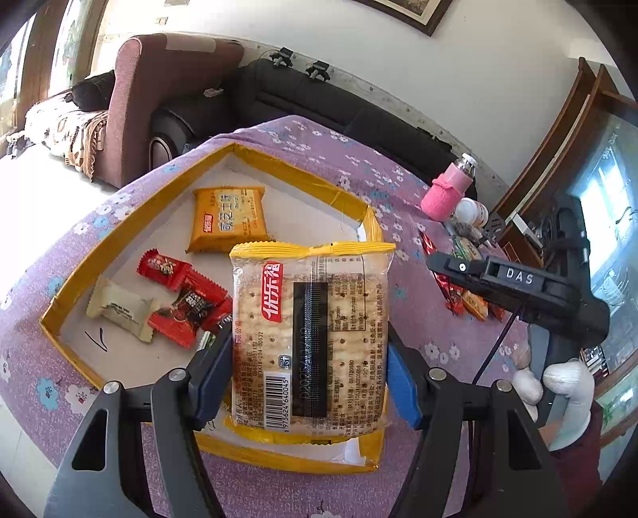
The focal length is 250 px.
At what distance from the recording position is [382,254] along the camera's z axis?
0.335 feet

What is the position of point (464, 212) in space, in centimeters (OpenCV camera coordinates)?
(48.1, -14.9, 63.2)

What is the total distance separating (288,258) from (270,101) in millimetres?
1580

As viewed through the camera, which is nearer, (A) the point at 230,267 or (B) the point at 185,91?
(A) the point at 230,267

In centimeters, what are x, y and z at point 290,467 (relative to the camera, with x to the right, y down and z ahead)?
(-0.9, 11.5, 10.2)

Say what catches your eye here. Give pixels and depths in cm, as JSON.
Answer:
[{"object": "dark sofa", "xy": [319, 108], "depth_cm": 131.3}, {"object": "pale wrapped sweet", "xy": [120, 309], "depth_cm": 12.9}, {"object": "maroon armchair", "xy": [160, 100], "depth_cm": 92.0}, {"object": "orange packet", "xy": [229, 217], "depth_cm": 22.4}, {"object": "shallow yellow-rimmed box", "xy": [120, 235], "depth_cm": 15.0}]

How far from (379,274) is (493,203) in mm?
2243

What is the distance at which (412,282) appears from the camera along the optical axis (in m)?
0.334

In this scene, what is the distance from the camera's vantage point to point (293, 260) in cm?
10.3

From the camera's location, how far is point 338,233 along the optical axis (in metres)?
0.328

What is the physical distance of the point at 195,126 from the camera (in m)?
1.022

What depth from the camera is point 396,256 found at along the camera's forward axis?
0.357m

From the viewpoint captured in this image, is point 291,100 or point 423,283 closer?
point 423,283

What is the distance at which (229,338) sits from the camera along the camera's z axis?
96mm

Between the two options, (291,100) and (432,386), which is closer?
(432,386)

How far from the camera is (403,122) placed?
4.578 ft

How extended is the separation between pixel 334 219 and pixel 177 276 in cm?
23.2

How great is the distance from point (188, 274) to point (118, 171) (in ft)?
4.497
